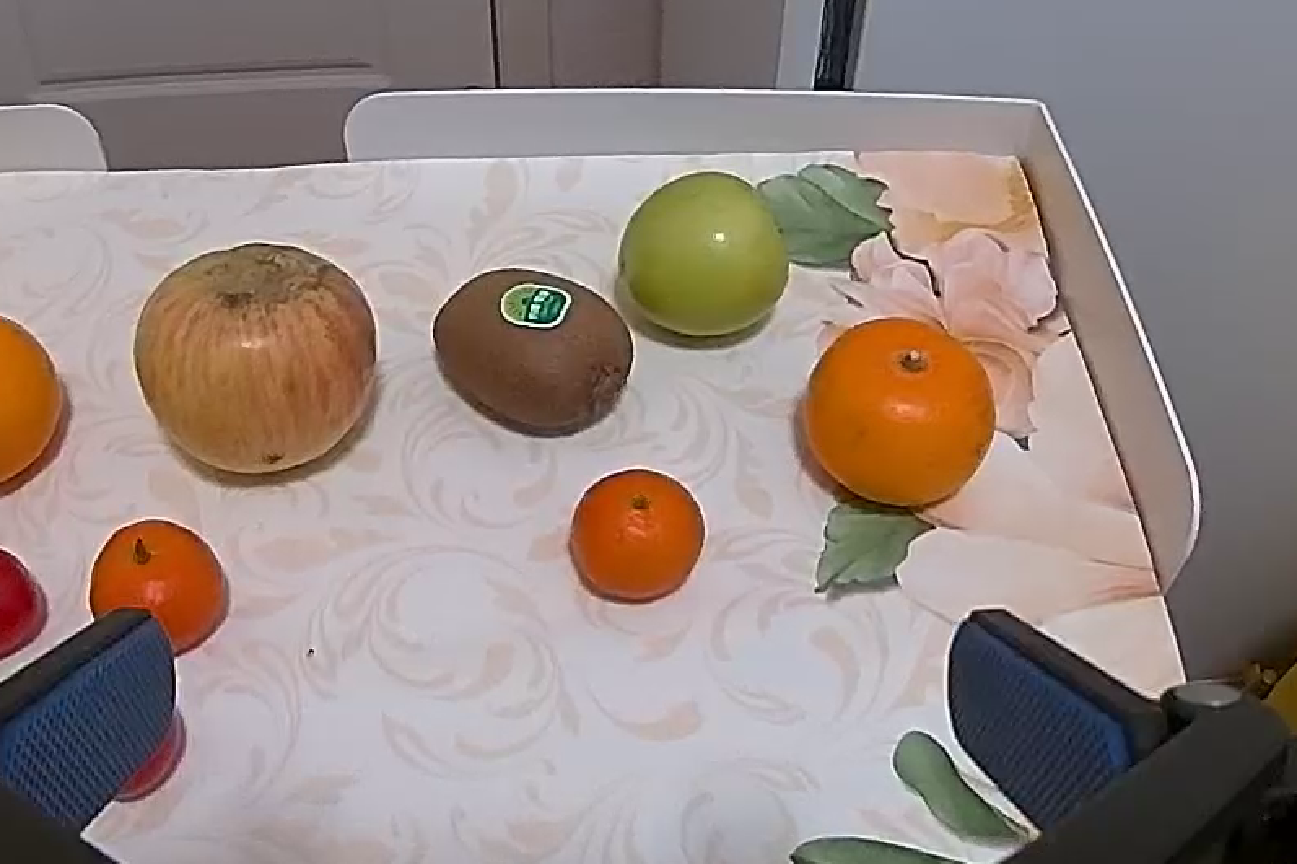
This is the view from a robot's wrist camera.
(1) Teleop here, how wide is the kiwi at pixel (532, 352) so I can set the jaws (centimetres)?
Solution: around 6.5 centimetres
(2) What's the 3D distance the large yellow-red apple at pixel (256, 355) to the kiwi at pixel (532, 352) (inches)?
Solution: around 3.3 inches
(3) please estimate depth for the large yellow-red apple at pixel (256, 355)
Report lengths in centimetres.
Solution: around 33.9 centimetres
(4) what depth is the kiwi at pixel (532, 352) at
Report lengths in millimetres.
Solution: around 371 millimetres
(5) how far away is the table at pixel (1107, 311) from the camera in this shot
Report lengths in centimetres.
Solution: around 38.5 centimetres
